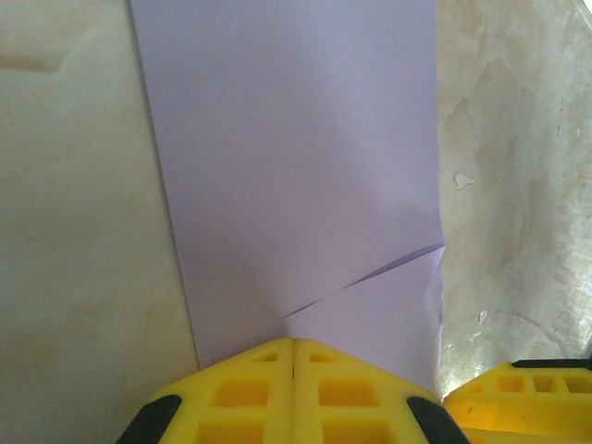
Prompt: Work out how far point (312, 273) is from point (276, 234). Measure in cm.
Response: 1.7 centimetres

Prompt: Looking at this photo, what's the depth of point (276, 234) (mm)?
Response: 89 millimetres

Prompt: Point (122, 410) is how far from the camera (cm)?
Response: 7.0 centimetres

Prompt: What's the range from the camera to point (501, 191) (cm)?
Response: 16.8 centimetres

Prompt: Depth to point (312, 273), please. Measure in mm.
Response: 98 millimetres

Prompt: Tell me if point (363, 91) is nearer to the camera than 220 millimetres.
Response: Yep

